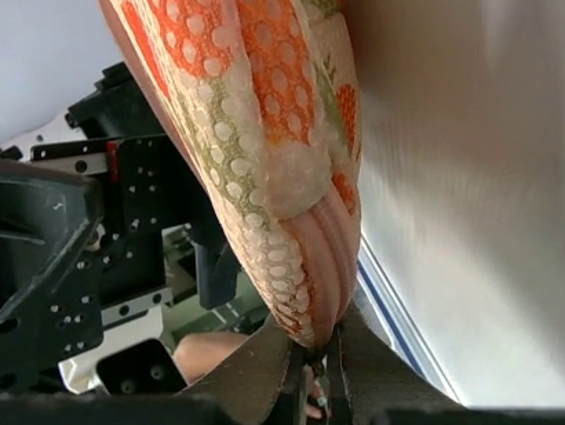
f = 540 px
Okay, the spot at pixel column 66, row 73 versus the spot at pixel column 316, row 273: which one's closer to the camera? the spot at pixel column 316, row 273
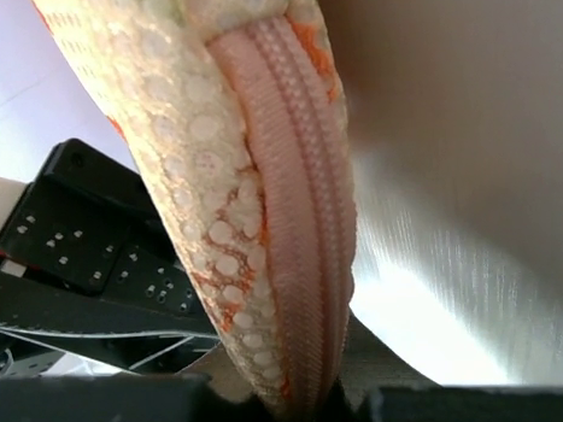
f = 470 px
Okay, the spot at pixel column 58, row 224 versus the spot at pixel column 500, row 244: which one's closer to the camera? the spot at pixel column 500, row 244
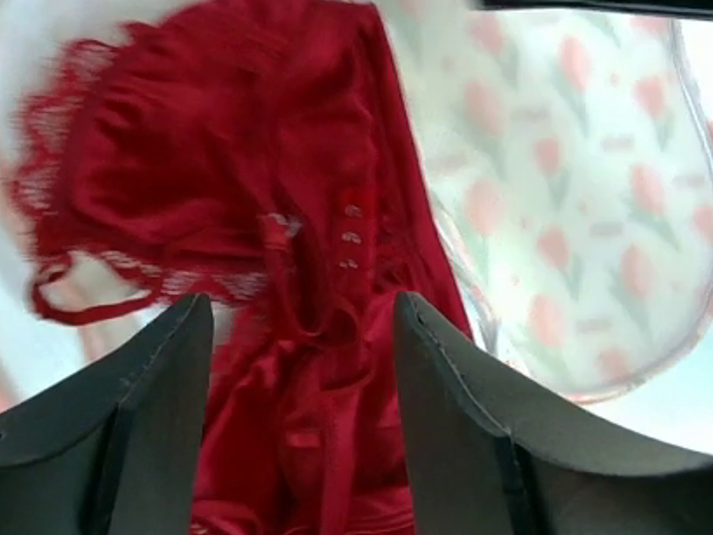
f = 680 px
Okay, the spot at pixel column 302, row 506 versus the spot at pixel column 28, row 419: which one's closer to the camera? the spot at pixel column 28, row 419
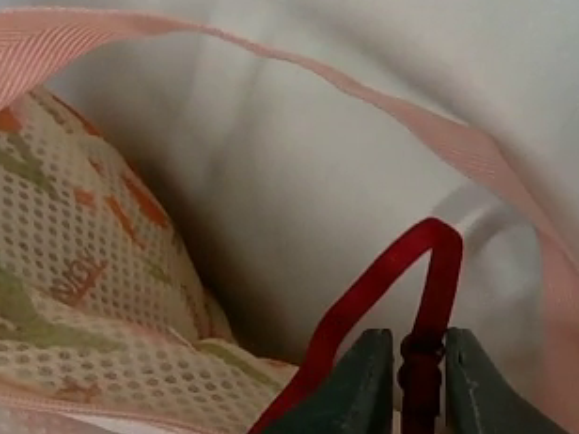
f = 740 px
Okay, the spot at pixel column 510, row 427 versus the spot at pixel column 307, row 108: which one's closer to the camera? the spot at pixel column 510, row 427
